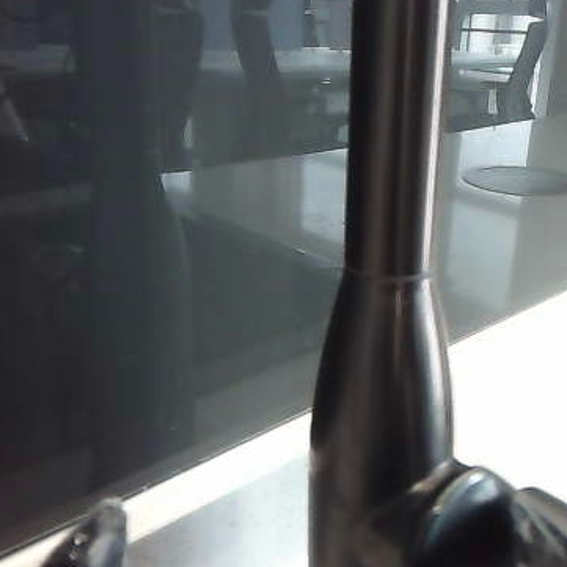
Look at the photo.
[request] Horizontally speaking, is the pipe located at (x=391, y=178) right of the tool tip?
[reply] yes
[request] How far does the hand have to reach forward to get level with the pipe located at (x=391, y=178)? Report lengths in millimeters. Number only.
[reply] 95
